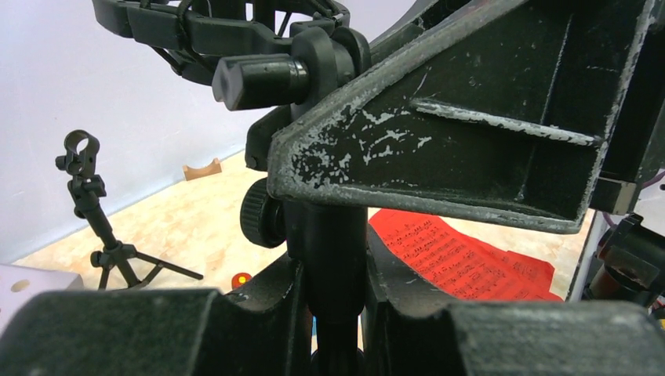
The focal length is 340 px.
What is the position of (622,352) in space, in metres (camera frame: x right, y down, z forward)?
(0.026, 0.015, 0.030)

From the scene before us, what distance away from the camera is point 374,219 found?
0.62m

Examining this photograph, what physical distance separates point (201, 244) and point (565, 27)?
0.58m

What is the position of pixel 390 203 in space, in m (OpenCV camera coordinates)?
(0.013, 0.004, 0.085)

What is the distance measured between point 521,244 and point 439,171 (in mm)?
564

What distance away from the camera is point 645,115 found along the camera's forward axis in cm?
9.0

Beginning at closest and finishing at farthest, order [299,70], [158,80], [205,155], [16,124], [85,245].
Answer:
[299,70] → [16,124] → [85,245] → [158,80] → [205,155]

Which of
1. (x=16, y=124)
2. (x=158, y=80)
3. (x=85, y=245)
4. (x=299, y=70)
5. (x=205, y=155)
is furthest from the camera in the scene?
(x=205, y=155)

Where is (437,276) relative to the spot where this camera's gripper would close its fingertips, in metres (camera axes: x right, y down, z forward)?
(0.150, 0.115, 0.362)

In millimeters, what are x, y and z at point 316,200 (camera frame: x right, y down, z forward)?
(-5, 3, 79)

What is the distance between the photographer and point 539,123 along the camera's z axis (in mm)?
92

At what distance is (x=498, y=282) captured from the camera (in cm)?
50.2

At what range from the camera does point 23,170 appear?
0.54 meters

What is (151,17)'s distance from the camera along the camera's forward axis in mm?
100

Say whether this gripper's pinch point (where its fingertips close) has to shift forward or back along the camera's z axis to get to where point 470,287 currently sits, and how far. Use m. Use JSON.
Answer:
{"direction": "forward", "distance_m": 0.347}

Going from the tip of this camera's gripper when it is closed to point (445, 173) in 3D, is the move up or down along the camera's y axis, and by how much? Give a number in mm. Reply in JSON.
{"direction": "up", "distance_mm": 23}

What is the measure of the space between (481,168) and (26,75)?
0.68m

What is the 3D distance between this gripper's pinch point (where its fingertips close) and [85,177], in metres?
0.38

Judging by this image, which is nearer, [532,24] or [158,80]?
[532,24]

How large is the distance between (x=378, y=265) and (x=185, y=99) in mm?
724

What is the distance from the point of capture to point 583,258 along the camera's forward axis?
0.54 metres

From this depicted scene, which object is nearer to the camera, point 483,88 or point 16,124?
point 483,88

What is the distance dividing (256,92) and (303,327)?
0.231 feet

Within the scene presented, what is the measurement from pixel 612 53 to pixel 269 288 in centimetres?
10.1

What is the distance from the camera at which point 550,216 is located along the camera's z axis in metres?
0.09

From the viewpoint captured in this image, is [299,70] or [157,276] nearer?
[299,70]

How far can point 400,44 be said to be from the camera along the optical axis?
0.10m
